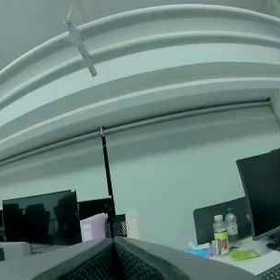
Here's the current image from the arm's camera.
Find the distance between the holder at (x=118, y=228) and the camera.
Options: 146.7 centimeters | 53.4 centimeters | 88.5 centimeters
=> 53.4 centimeters
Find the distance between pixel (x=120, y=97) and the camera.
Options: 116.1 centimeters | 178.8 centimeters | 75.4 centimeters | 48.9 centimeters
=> 116.1 centimeters
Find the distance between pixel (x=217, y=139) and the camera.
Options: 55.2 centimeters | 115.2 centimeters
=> 115.2 centimeters
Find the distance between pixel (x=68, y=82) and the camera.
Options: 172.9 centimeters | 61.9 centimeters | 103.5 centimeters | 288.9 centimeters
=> 103.5 centimeters
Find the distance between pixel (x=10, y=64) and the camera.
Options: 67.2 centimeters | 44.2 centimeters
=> 67.2 centimeters
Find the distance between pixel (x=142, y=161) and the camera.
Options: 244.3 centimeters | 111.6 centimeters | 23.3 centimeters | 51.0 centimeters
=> 111.6 centimeters
